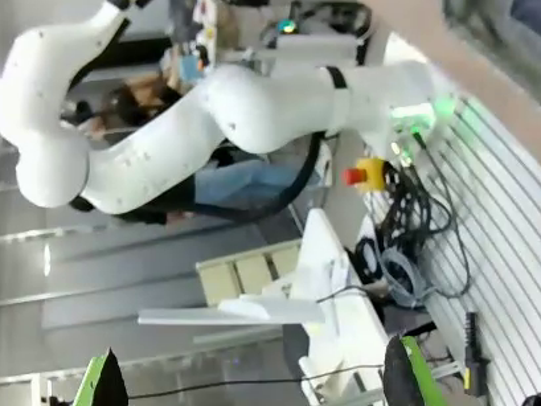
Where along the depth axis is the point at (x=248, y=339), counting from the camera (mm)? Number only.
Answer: 3154
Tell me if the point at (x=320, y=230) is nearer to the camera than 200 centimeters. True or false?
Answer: true
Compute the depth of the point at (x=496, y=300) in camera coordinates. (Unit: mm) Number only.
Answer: 735
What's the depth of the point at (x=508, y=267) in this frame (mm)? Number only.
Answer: 702
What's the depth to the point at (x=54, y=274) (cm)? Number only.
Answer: 324.8
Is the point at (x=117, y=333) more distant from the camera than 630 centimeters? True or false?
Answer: false
